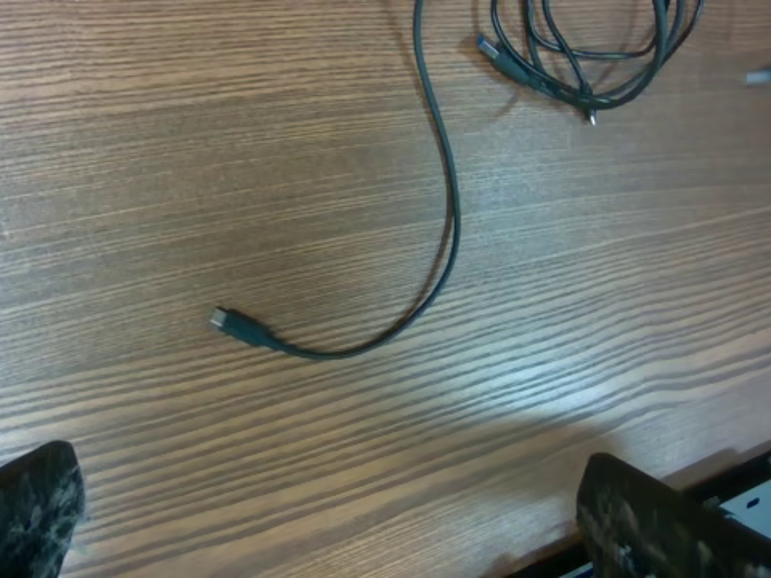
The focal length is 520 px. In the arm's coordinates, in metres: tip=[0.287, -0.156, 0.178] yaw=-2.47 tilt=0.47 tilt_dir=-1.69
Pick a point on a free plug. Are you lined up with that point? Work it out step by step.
Free plug: pixel (233, 326)
Where the gripper would land: (212, 307)
Offset right in the picture ~ 0.010 m
Offset up in the picture ~ -0.009 m
Picture right, in the arm's axes = (cos(yaw), sin(yaw)) = (cos(-2.47), sin(-2.47)) = (-0.783, -0.622)
Picture up, in the arm's axes = (-sin(yaw), cos(yaw)) = (0.622, -0.783)
Move = offset right * picture right + offset up * picture up = 0.010 * (-0.783, -0.622) + (-0.009) * (0.622, -0.783) = (-0.013, 0.001) m
New position = tip + move = (0.287, -0.156) + (-0.013, 0.001) = (0.274, -0.155) m
Length of the move = sqrt((-0.013)**2 + 0.001**2) = 0.013 m
Lined up (within 0.02 m)? 0.013 < 0.02, so yes
